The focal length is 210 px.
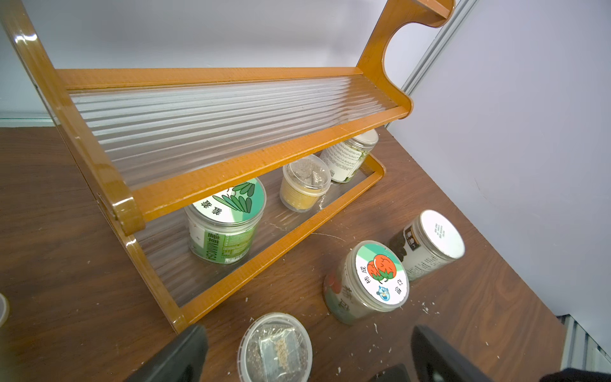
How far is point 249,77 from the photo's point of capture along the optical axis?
0.264 metres

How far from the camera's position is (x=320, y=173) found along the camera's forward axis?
13.54 inches

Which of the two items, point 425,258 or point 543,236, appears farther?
point 543,236

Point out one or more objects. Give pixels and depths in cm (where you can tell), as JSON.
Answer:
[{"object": "clear cup", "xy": [274, 347]}, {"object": "shelf", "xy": [264, 162], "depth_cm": 17.9}, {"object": "green-lidded jar", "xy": [228, 222], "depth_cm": 21.4}]

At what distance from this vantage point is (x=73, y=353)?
194 mm

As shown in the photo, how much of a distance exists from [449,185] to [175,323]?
2.505 ft

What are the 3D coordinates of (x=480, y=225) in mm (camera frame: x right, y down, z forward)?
(513, 59, 628)

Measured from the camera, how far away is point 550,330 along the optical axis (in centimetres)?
46.9

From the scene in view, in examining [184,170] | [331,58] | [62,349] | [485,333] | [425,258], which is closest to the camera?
[184,170]

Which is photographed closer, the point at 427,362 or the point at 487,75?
the point at 427,362

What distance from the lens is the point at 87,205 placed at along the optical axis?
267mm

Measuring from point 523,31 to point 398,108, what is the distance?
41.9 cm

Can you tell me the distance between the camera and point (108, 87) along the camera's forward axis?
17.8 cm

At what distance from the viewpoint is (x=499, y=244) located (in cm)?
59.8

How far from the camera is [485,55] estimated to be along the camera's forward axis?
0.565m

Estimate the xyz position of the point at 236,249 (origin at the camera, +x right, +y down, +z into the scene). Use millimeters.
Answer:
(-82, 51, 256)

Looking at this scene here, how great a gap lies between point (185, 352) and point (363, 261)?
0.223m

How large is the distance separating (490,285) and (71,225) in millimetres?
740
